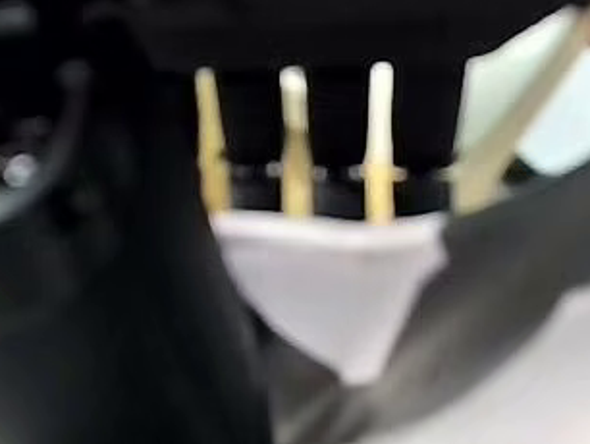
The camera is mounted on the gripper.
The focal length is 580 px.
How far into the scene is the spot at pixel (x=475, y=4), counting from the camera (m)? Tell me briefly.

In this image, the depth of the spot at pixel (x=475, y=4) is roughly 0.055 m.

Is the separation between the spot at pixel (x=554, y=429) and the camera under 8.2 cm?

Yes

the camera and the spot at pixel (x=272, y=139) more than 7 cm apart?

Yes

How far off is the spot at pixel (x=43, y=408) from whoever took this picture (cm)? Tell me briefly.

The depth of the spot at pixel (x=43, y=408) is 6.3 cm.

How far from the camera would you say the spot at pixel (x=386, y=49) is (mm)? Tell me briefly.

The z-distance from the camera to the spot at pixel (x=386, y=49) is 62 mm.

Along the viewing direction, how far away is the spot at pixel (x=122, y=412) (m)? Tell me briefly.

From the viewpoint of this photo, the spot at pixel (x=122, y=412) is 0.067 m away.

